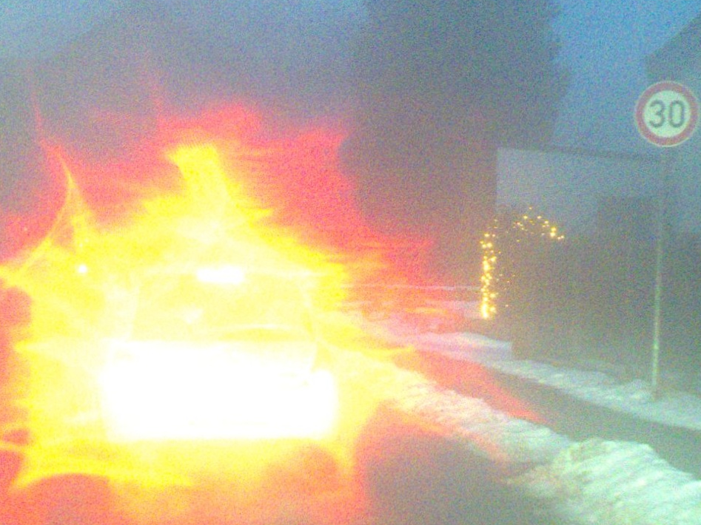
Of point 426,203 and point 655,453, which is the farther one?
point 426,203

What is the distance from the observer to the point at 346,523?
46.7 ft

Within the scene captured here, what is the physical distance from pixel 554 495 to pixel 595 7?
8211 mm

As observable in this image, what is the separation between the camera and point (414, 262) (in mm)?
55187

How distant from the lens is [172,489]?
52.1 ft

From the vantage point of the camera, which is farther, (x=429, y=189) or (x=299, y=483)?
(x=429, y=189)

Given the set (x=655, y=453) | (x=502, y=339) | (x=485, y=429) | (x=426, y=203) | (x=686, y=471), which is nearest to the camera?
(x=686, y=471)

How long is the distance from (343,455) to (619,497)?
225cm

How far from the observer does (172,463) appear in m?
16.0

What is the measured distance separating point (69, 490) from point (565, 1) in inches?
330

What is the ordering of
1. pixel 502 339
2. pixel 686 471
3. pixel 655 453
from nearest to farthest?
pixel 686 471 < pixel 655 453 < pixel 502 339

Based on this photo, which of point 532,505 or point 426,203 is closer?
point 532,505

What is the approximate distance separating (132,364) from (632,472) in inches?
127

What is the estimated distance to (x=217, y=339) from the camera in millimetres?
15989

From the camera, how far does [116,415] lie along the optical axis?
54.5 ft

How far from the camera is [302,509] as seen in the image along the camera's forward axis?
15944 millimetres

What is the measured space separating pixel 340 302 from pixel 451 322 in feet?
73.1

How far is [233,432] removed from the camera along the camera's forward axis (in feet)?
52.4

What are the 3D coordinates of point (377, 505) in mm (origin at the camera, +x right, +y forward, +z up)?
(164, 15173, -1448)

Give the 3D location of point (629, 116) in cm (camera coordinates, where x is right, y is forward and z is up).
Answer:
(251, 2280, 131)

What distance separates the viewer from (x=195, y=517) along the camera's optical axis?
15.9 meters

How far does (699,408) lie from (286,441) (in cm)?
643

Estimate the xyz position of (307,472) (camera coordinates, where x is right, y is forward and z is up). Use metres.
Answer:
(-0.27, 16.10, -1.33)
